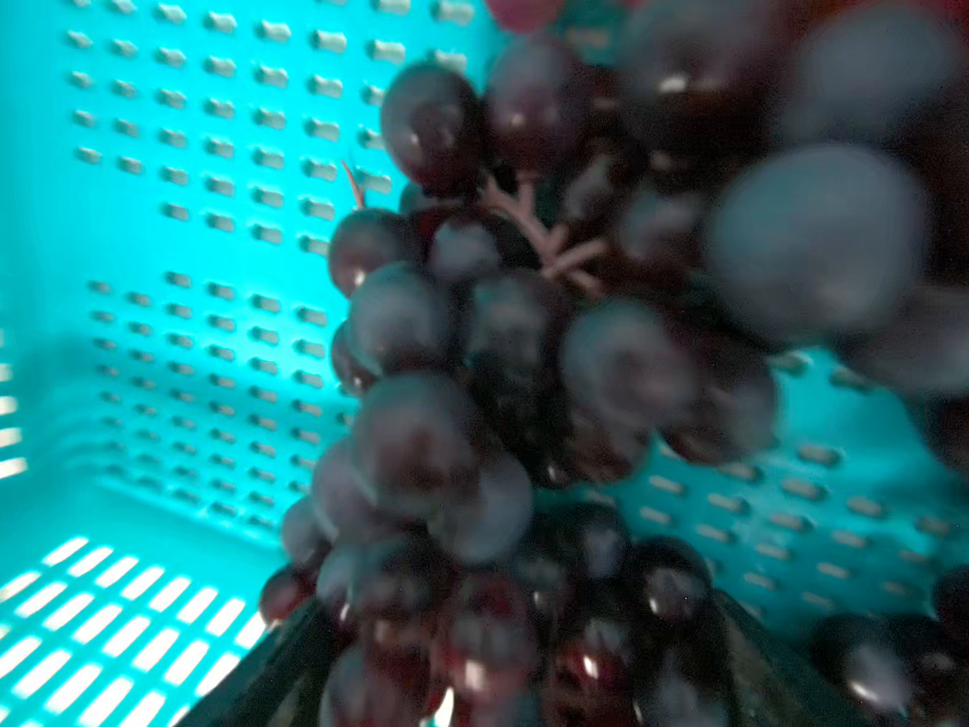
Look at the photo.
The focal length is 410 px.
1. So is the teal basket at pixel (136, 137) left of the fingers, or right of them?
left
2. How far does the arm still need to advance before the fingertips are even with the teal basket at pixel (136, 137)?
67 mm
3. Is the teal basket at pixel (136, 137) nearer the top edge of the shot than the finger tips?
yes
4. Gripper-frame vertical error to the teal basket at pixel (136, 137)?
up 92 mm
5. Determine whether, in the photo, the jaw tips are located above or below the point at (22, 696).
above
